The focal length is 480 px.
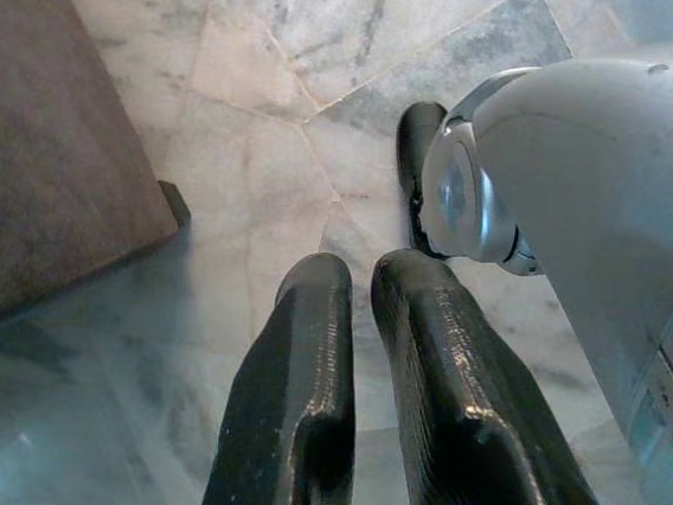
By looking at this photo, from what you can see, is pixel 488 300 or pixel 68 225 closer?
pixel 68 225

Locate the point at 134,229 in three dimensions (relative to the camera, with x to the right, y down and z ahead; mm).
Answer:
(-171, -20, 407)

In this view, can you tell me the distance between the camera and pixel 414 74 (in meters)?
0.577

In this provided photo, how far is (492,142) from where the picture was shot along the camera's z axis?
0.210m

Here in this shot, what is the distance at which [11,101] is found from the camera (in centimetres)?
31.2

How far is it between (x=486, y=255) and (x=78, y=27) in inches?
19.25

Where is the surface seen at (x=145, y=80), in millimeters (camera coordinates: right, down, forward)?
(-248, -223, 615)

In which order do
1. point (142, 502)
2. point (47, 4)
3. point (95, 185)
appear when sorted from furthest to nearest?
point (142, 502) > point (47, 4) > point (95, 185)

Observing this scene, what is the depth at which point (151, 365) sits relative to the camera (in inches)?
28.24

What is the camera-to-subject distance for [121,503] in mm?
804

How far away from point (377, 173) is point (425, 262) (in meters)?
0.530

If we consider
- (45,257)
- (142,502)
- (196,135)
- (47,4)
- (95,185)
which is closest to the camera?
(45,257)

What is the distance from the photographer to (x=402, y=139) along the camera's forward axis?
22.83 inches

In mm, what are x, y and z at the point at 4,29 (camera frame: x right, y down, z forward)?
(-244, -164, 346)

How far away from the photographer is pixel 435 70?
0.574 meters

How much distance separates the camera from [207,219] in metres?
0.649

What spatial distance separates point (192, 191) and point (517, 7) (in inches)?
18.02

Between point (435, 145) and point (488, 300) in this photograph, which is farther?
point (488, 300)

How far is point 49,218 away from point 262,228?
1.148 feet

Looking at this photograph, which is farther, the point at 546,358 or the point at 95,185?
the point at 546,358

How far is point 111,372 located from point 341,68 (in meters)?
0.560

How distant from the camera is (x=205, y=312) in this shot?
26.78 inches

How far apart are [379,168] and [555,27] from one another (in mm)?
257
